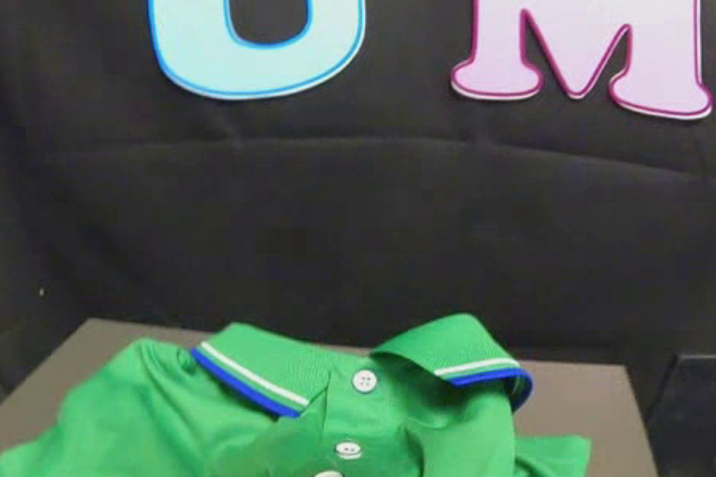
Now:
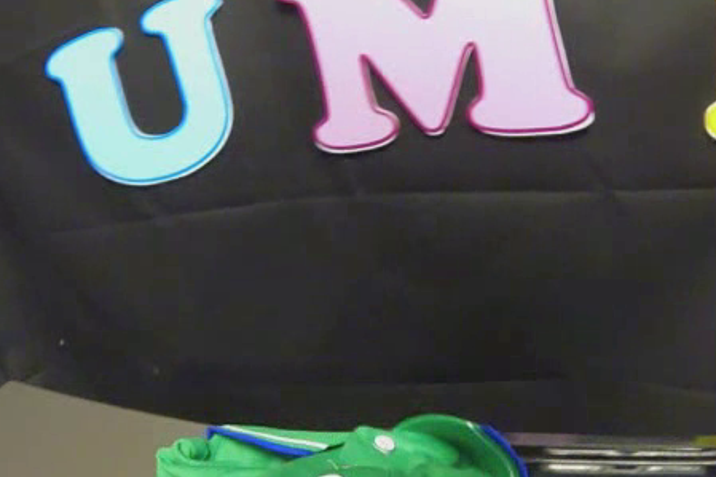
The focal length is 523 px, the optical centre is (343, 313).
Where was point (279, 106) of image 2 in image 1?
[416, 41]
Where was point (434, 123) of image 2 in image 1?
[578, 87]
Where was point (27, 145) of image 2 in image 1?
[69, 41]
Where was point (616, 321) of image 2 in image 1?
[681, 296]
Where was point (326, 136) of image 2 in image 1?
[465, 78]
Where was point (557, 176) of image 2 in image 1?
[664, 155]
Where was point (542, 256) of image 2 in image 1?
[637, 228]
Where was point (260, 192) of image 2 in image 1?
[368, 125]
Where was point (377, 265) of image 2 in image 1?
[481, 220]
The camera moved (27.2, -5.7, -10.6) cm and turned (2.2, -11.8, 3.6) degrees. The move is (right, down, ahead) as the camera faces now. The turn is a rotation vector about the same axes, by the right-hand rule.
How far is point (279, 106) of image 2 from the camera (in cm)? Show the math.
In image 1: (416, 41)
Lens distortion: too large to triangulate
Depth by eye ~ 64.9 cm
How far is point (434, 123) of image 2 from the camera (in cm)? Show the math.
In image 1: (578, 87)
Lens distortion: too large to triangulate
Depth by eye ~ 61.6 cm
